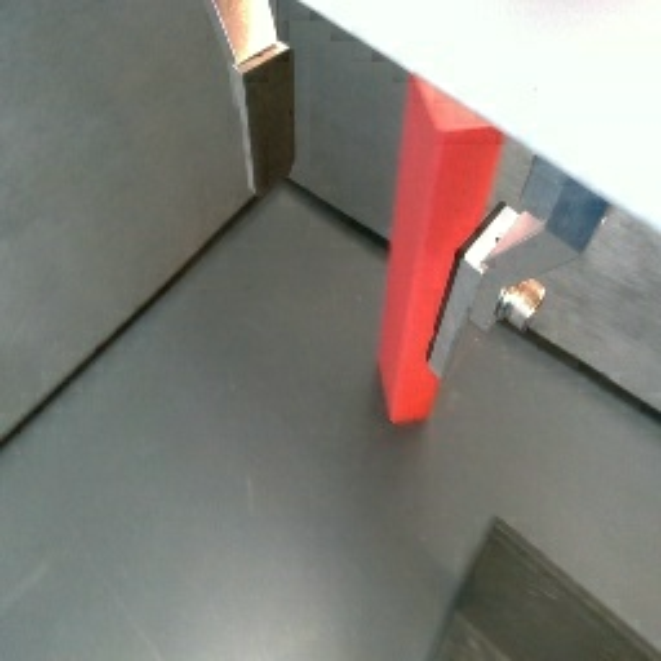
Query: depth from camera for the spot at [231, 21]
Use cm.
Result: 11.7
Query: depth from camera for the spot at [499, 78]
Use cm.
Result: 6.9
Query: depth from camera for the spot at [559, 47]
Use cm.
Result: 6.4
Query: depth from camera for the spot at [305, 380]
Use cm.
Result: 27.0
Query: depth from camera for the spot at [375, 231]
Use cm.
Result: 32.7
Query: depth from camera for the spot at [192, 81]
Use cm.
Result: 31.8
